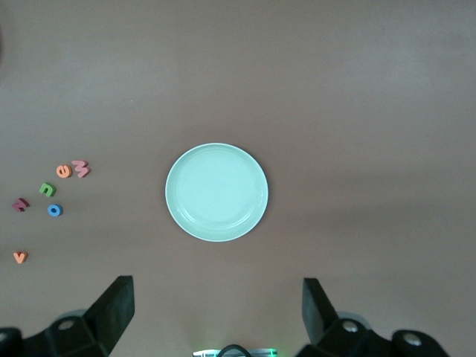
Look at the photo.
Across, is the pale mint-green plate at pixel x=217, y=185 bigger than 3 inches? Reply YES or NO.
YES
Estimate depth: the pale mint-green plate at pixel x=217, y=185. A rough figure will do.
From the lens, the pale mint-green plate at pixel x=217, y=185 is about 23 inches away.
